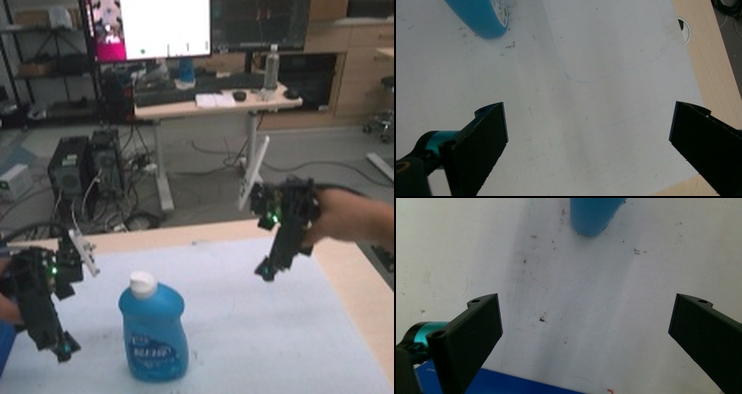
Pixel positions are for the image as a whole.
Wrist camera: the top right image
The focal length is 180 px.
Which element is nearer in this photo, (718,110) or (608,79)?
(608,79)

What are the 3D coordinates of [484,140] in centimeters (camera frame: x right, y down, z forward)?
(-3.7, 1.9, 7.7)

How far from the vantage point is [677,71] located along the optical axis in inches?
11.07

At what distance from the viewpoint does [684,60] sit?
28.3cm

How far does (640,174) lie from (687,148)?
0.701 ft

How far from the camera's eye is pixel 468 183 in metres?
0.065

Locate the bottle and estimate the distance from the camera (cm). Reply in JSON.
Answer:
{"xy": [481, 19], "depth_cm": 18.9}

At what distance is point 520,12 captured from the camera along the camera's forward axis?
10.03 inches

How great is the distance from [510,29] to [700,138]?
25.2 centimetres

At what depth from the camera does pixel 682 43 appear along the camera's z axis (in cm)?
28.3

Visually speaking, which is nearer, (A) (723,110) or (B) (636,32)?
(B) (636,32)

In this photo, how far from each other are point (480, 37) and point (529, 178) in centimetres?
21.0

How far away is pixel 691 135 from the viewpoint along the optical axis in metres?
0.083

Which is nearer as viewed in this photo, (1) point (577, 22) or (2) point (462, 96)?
(2) point (462, 96)

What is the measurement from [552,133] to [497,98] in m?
0.092

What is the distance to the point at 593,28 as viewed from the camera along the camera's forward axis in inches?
10.50

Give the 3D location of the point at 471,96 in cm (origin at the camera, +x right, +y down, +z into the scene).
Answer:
(-13.5, -0.1, 24.5)

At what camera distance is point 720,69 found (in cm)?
31.1
